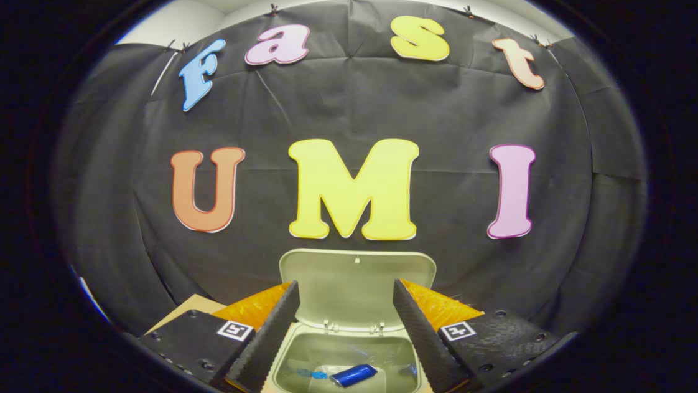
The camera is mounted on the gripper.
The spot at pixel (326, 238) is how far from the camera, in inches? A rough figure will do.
21 inches
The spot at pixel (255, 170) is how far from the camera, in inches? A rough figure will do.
20 inches
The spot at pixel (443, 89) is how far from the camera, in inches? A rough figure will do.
17 inches
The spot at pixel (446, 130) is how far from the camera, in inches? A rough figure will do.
18 inches
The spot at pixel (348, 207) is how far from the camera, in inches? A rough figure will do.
20 inches
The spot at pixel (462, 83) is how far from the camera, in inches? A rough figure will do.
16 inches
